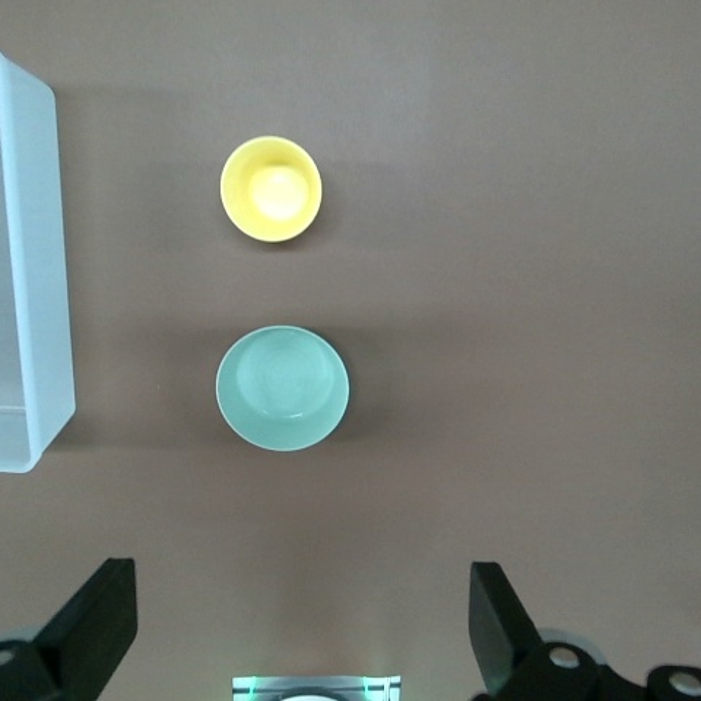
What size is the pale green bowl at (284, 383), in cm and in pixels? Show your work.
Physical size ≈ 12.3 cm
Edge pixels: (216, 388), (348, 388)
Apparent size = 348 − 216 = 132 px
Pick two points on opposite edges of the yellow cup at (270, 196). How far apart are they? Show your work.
Physical size ≈ 8.7 cm
Edge pixels: (270, 136), (270, 241)
Apparent size = 241 − 136 = 105 px
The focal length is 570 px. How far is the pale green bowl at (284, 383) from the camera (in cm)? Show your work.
Depth = focal length × physical size ÷ apparent size = 570 × 12.3 ÷ 132 = 53.1 cm
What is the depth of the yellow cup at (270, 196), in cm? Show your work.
Depth = focal length × physical size ÷ apparent size = 570 × 8.7 ÷ 105 = 47.2 cm
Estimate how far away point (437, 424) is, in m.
0.575
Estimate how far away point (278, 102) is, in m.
0.486
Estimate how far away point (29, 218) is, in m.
0.436
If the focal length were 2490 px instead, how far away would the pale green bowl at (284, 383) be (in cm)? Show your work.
Depth = focal length × physical size ÷ apparent size = 2490 × 12.3 ÷ 132 = 232.0 cm
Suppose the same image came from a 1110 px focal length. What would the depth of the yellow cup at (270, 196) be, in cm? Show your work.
Depth = focal length × physical size ÷ apparent size = 1110 × 8.7 ÷ 105 = 92.0 cm
